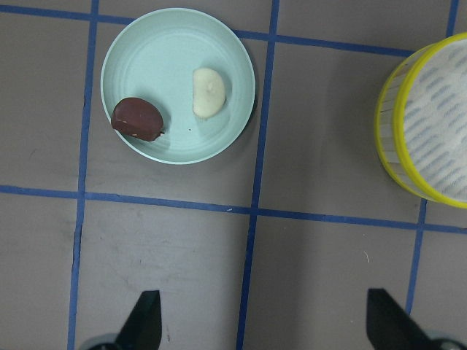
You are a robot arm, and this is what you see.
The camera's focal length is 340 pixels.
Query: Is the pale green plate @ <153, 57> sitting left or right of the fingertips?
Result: Left.
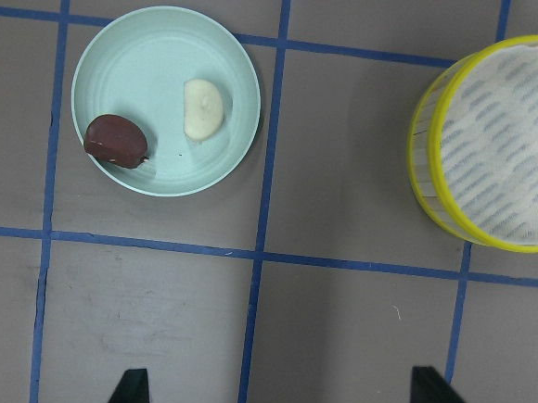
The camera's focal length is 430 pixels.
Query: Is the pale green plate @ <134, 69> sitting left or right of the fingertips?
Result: Left.
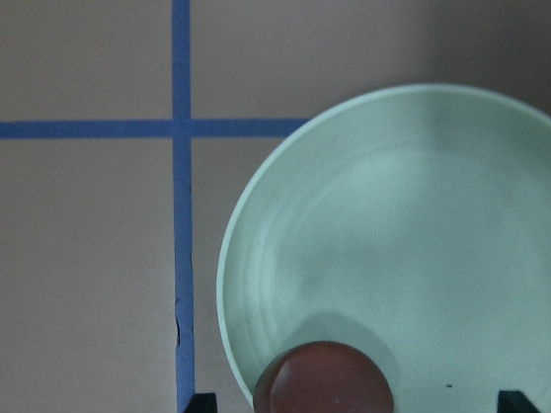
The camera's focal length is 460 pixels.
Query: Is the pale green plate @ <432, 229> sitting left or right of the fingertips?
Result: Right.
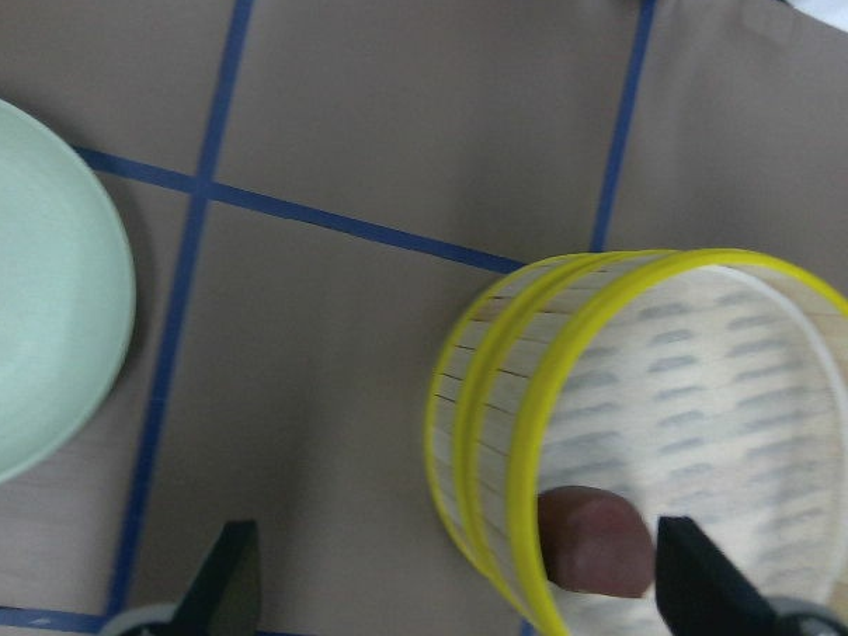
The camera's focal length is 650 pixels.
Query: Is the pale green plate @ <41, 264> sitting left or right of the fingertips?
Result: Left.
